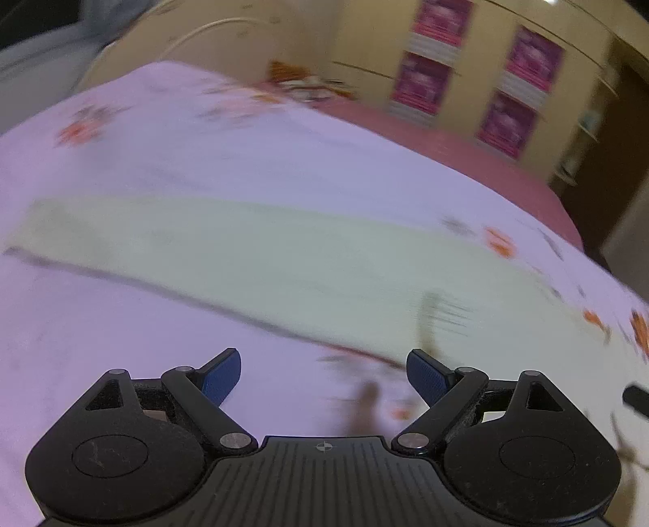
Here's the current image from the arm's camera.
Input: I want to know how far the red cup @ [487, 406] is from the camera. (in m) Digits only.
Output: not visible
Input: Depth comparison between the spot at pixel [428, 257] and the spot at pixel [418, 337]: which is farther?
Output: spot at pixel [428, 257]
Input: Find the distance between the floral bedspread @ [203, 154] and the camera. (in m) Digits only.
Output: 0.284
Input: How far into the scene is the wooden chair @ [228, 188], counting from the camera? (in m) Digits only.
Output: wooden chair not found
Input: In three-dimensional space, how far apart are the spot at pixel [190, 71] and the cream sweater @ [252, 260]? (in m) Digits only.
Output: 0.481
